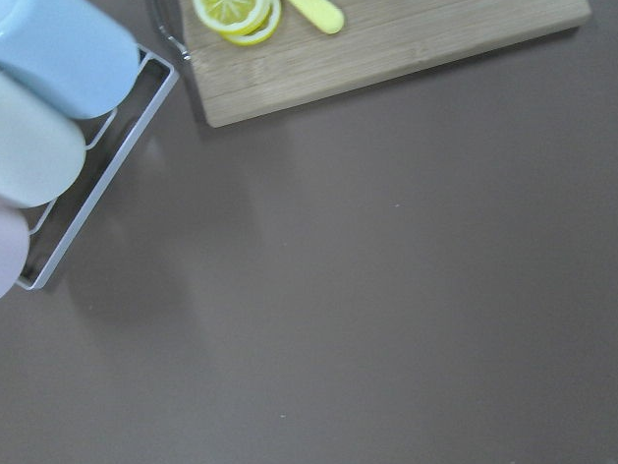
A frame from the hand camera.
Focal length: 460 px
Operator: How far away from the viewer does the spot at (4, 62) sit? Round it.
Robot: About 26 cm.
Operator: How far away from the viewer does the spot at (165, 271) sit? Round it.
Robot: About 39 cm.
Operator: How far away from the viewer does the spot at (354, 293) sit? Round it.
Robot: About 38 cm.
Operator: How far away from the viewer does the spot at (405, 144) sit? Round it.
Robot: About 39 cm.
Operator: How far away from the viewer does the spot at (395, 73) sit? Round it.
Robot: About 38 cm.
Operator: How far away from the viewer does the spot at (503, 238) sit? Round it.
Robot: About 38 cm.
Operator: For this image, determine the depth of the spot at (565, 134). Round it.
Robot: About 38 cm.
